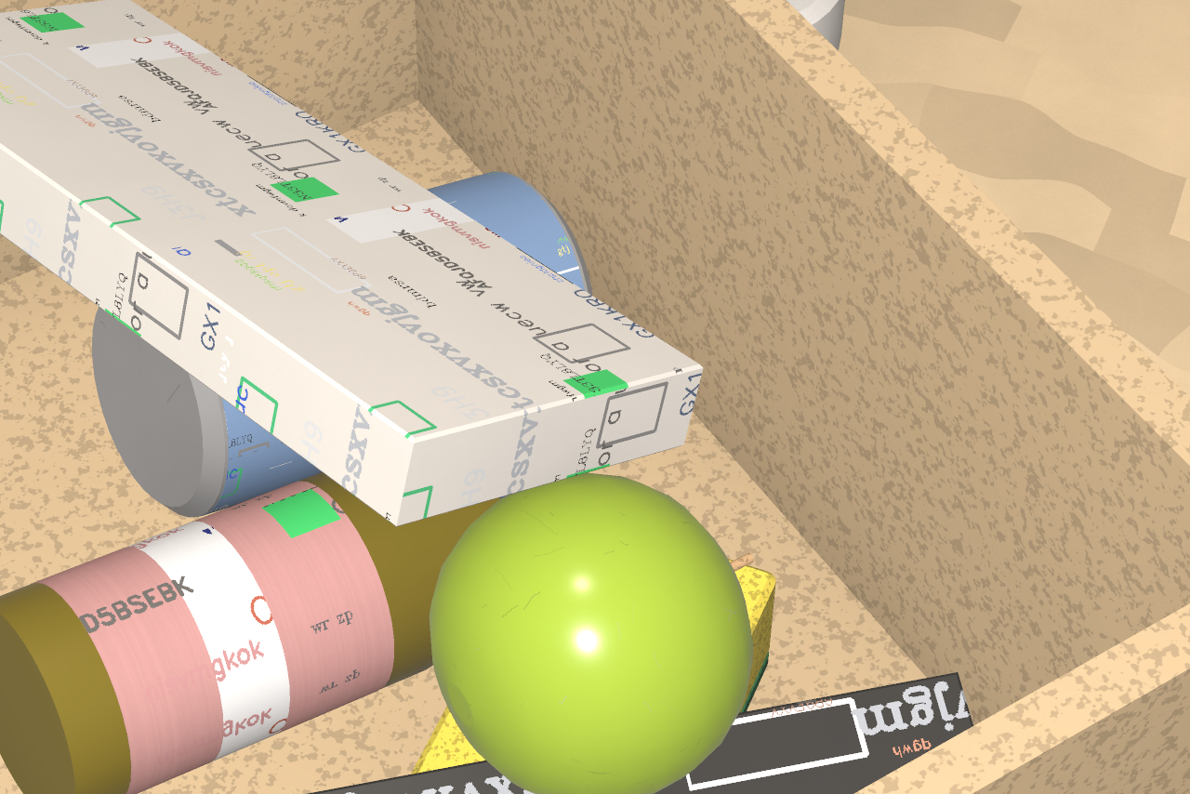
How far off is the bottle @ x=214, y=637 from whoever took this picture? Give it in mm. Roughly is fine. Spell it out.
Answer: Seven hundred seventy millimetres.
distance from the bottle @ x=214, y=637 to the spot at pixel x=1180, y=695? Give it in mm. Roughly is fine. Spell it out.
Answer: Two hundred thirty-six millimetres.
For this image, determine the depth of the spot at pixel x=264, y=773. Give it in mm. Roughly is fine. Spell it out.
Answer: Eight hundred fifty-five millimetres.
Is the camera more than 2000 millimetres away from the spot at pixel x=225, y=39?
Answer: No.
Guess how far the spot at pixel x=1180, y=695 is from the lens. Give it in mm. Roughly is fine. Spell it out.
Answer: Six hundred eighty-four millimetres.
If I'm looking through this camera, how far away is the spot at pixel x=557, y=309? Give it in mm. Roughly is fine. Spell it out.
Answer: Seven hundred fifty-nine millimetres.
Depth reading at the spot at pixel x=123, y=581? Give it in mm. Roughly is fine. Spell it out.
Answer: Seven hundred seventy-two millimetres.
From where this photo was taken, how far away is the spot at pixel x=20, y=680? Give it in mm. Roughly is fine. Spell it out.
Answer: Seven hundred sixty-five millimetres.
